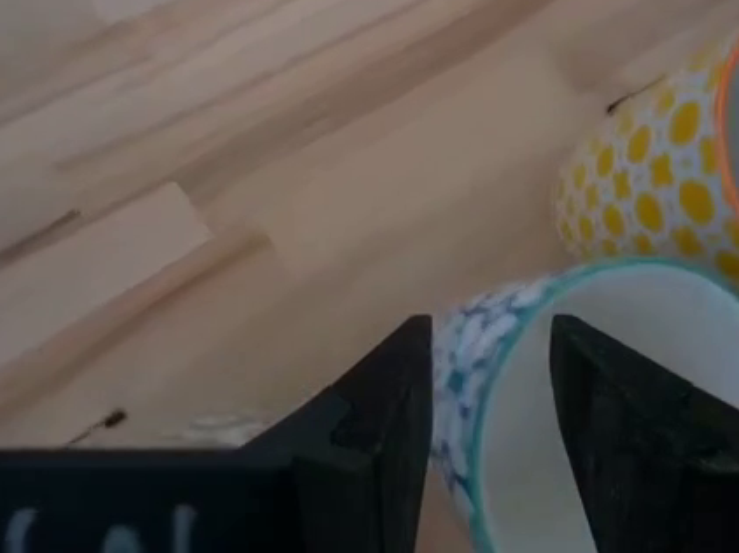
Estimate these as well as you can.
(1) To bring the grey-patterned mug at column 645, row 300 and the gripper together by moving only the grey-patterned mug, which way should it go in the camera view: right or left?
Solution: left
(2) Which of the gripper's sides, right or left, faces away from the grey-patterned mug from the wrist camera's view?
Solution: left
